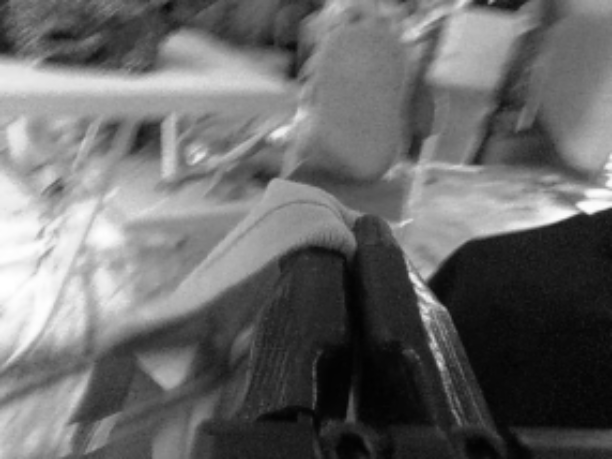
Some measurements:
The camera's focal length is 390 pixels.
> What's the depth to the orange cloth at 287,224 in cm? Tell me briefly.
Estimated at 7.9 cm.
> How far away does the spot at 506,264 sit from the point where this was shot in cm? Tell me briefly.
35.3 cm from the camera.
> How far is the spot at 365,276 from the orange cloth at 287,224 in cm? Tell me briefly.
Looks like 2.0 cm.
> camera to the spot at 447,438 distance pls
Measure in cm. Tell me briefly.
6.1 cm.
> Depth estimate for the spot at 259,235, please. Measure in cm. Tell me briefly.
8.3 cm, roughly.
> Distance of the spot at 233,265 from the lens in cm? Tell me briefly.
Approximately 8.5 cm.
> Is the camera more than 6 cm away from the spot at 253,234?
yes
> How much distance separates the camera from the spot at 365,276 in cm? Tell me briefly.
It's 6.9 cm away.
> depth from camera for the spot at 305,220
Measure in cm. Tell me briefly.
That's 7.8 cm.
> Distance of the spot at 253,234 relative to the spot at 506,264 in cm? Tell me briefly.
About 33.3 cm apart.
